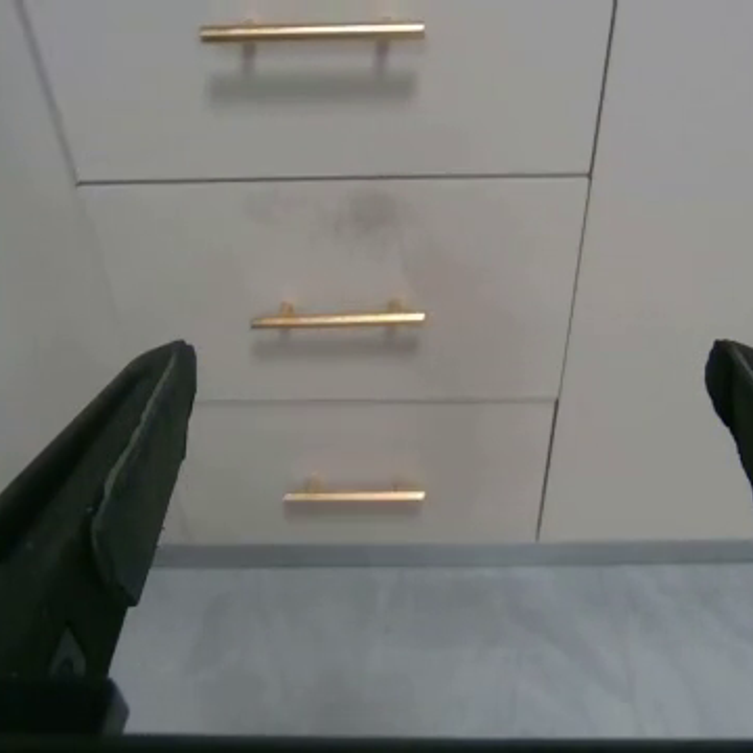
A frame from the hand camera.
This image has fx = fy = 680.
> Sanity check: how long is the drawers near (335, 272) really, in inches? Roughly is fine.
I'd say 16 inches.
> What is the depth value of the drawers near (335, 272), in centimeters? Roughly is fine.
That's 60 centimeters.
